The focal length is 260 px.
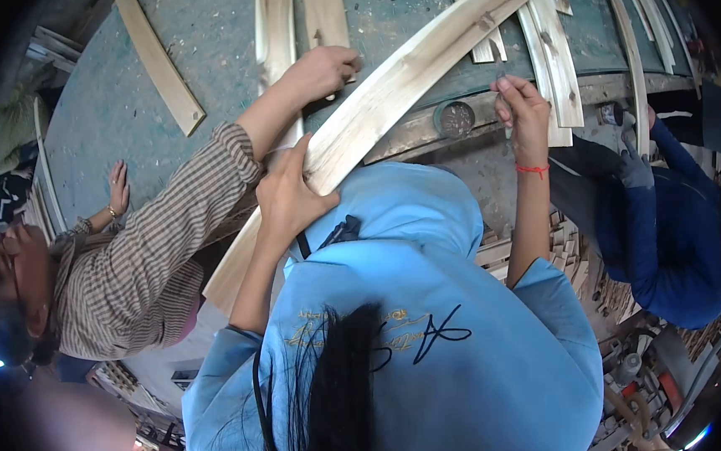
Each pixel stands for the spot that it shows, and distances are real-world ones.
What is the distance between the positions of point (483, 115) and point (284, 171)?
0.348m

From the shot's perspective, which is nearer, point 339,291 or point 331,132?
point 339,291

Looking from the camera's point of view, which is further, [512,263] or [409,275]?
[512,263]

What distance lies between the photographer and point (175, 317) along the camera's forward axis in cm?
53.8

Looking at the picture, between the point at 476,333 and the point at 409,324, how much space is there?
0.057m

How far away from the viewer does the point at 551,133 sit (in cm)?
36.4

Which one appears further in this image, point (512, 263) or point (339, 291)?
point (512, 263)

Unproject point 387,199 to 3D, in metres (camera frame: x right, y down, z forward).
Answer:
(0.039, -0.037, 0.367)

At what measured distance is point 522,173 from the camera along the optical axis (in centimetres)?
29.1

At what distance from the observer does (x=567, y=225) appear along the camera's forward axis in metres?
1.284

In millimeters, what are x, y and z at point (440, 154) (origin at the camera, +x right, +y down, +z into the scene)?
(398, -357, 1226)

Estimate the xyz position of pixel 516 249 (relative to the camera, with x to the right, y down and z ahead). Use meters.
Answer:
(0.237, 0.035, 0.340)

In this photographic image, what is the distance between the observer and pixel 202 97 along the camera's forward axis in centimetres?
42.6

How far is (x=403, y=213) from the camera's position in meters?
0.348

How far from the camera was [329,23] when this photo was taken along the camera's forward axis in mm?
352

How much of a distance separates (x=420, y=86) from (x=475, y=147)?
1.053 meters

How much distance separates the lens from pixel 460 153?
123.0cm

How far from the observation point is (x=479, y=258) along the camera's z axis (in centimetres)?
105.1

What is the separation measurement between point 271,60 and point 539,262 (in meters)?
0.530

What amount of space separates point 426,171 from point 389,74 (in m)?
0.186

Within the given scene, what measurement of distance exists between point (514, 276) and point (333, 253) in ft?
0.908
